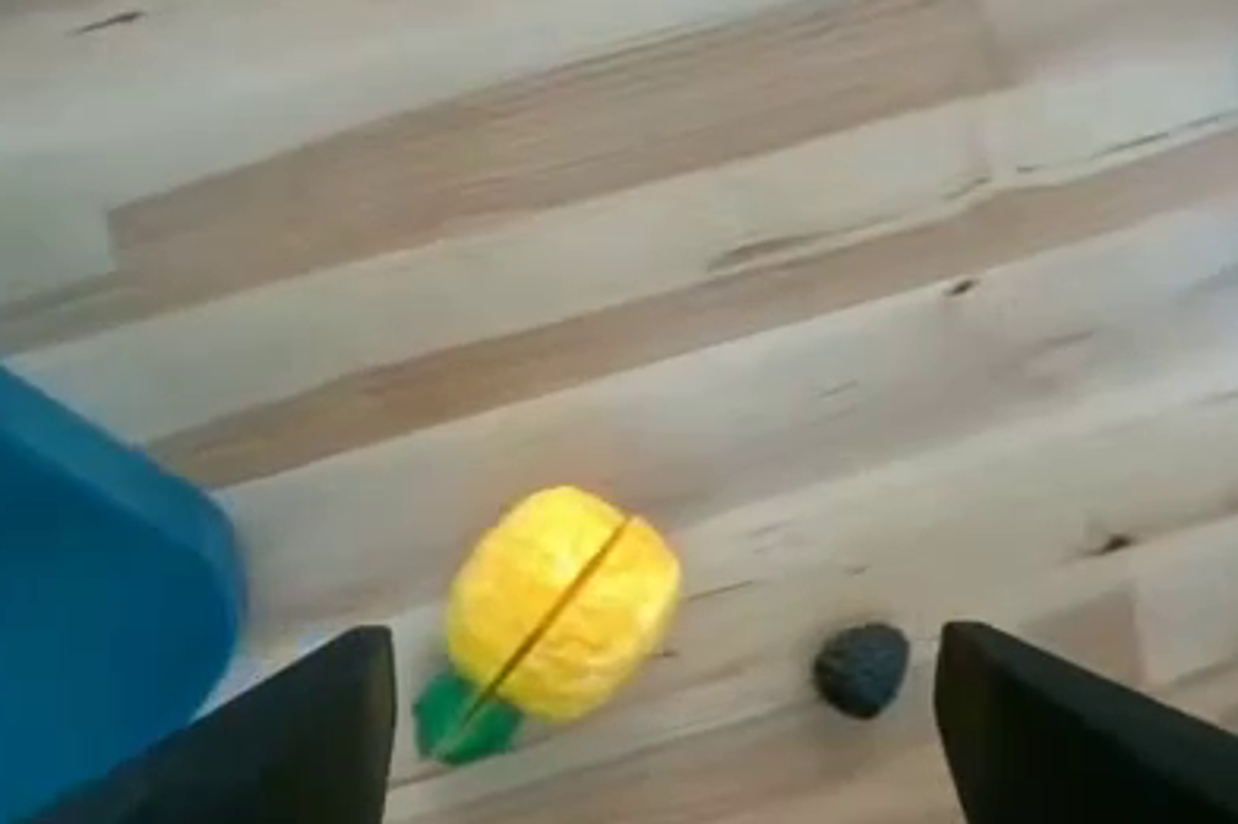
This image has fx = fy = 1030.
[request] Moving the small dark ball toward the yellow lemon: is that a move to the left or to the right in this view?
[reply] Left
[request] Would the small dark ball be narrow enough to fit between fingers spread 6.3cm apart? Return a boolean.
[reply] True
